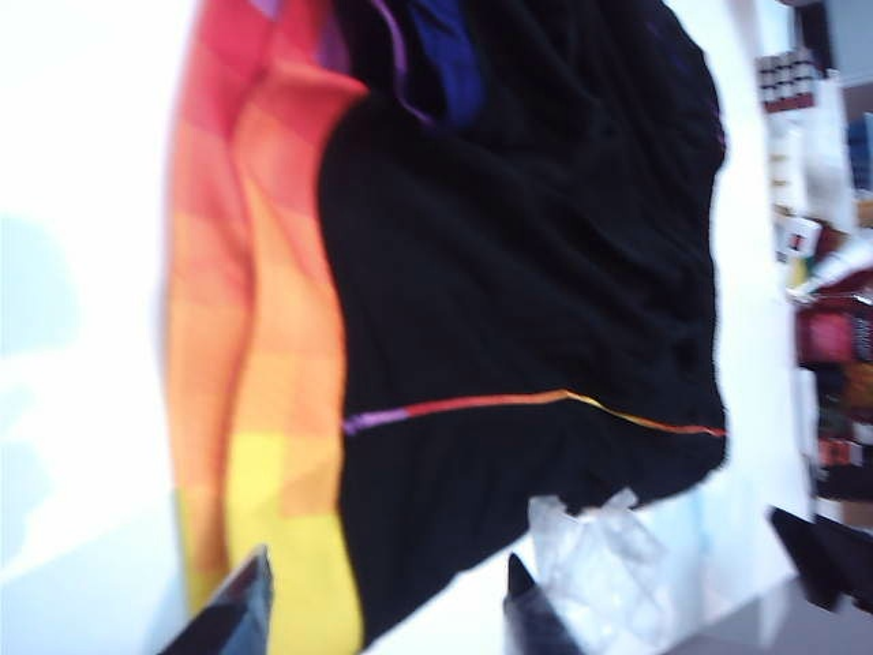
Query: how far left or right do the fingers have to go to be in line with the yellow hem at (274, 519)
[centimeters]
Result: 3.3 left
Query: Estimate the distance between the camera and the yellow hem at (274, 519). [centimeters] Number only.
Result: 15.1
